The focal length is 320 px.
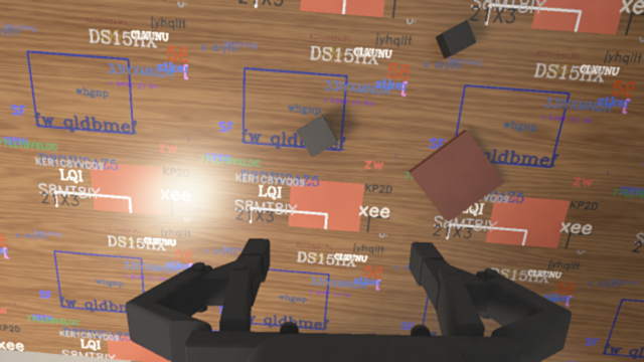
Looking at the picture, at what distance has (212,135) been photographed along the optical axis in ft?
1.363

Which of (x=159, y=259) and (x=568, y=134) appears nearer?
(x=568, y=134)

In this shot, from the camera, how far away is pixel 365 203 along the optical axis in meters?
0.431

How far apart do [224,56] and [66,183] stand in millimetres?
280

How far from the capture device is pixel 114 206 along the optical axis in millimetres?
443

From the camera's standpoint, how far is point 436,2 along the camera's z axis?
0.371m

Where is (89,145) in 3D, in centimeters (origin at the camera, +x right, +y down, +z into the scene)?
(-30.7, -4.7, 42.4)

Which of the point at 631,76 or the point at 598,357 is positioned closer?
the point at 631,76

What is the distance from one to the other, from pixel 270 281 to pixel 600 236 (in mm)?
455

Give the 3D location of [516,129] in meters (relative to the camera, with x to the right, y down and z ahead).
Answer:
(0.243, -0.065, 0.402)

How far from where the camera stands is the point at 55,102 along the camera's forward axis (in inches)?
16.20

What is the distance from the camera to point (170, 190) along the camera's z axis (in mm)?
435

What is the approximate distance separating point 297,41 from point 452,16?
0.183m

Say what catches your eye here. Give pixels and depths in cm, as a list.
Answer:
- block [317,136]: 37.6 cm
- tile [456,176]: 40.8 cm

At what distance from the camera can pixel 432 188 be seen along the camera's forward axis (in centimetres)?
41.3

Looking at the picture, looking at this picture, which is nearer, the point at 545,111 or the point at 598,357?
the point at 545,111

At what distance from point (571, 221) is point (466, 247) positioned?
13.9 cm

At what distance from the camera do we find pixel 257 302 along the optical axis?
0.472m
